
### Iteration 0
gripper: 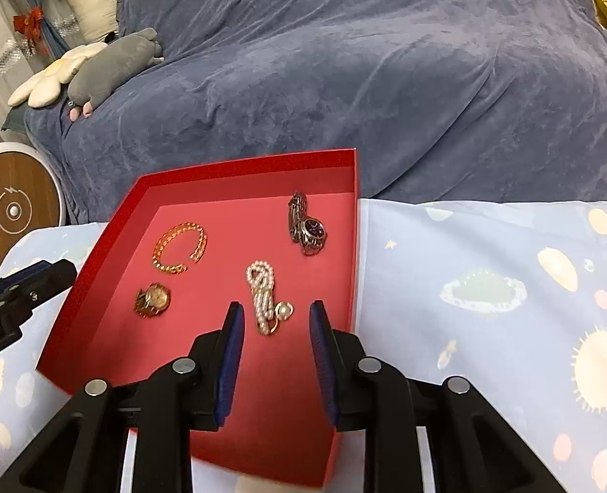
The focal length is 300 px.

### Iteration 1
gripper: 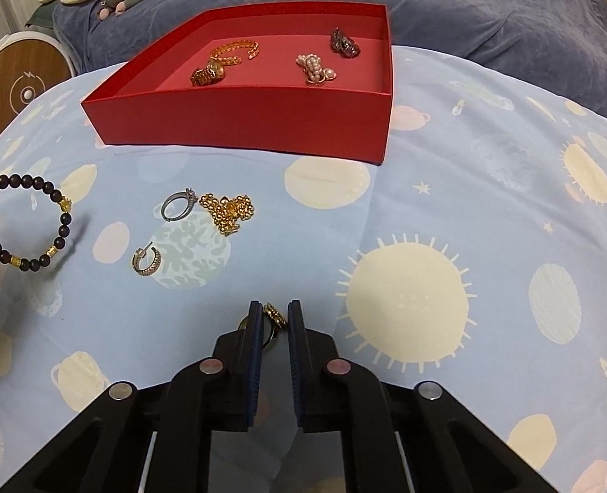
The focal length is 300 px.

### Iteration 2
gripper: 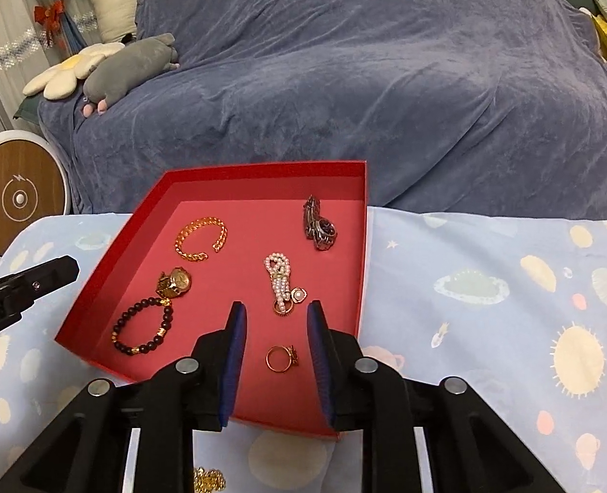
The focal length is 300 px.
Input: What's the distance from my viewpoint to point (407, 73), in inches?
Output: 23.3
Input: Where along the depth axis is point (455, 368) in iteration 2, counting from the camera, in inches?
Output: 7.2
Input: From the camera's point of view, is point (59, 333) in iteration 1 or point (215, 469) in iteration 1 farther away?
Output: point (59, 333) in iteration 1
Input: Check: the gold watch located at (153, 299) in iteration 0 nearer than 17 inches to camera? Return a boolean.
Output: true
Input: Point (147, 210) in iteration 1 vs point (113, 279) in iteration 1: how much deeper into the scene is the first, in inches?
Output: 1.0
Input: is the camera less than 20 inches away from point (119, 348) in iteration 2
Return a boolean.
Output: true
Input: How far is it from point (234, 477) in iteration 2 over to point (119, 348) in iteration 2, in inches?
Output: 6.2
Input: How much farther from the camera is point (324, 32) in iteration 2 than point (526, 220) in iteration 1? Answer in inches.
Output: 26.2
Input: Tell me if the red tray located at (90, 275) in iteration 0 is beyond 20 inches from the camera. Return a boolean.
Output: false
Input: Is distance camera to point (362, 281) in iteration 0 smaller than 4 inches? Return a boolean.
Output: false
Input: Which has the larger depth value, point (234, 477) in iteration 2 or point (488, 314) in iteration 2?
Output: point (488, 314) in iteration 2
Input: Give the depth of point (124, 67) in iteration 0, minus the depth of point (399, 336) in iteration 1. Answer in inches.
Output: 26.8
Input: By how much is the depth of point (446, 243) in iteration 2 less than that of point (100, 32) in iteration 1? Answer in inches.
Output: 17.1
